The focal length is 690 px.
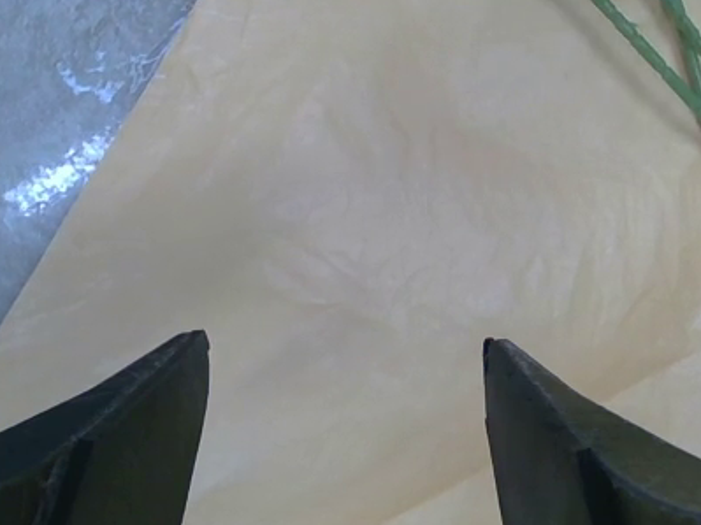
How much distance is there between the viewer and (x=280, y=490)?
0.279 metres

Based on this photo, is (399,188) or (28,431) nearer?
(28,431)

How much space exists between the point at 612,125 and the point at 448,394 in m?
0.130

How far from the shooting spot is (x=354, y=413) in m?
0.279

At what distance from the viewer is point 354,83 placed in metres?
0.256

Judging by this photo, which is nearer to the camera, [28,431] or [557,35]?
[28,431]

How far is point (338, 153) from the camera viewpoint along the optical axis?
25.9cm

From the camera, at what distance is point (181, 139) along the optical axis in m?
0.248

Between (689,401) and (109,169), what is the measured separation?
0.872 ft

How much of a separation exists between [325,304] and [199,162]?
72 millimetres

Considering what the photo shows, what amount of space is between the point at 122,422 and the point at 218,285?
0.164 metres

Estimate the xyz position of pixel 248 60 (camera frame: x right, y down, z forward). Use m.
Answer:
(-0.037, -0.073, 0.247)

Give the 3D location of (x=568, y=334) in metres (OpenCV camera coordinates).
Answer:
(0.093, 0.031, 0.289)

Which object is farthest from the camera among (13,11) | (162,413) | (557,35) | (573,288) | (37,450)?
(573,288)

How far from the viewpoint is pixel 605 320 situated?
0.291 meters

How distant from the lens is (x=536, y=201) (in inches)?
10.84

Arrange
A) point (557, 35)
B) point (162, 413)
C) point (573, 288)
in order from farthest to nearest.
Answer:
point (573, 288) → point (557, 35) → point (162, 413)

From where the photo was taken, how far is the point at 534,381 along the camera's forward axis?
11.1 cm

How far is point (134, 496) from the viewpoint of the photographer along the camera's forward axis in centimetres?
10.5

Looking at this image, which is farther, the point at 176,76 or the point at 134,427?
the point at 176,76

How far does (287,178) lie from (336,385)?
0.277 feet

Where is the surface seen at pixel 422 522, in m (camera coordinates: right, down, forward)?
(0.031, 0.111, 0.294)

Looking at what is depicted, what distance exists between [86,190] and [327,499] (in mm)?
153
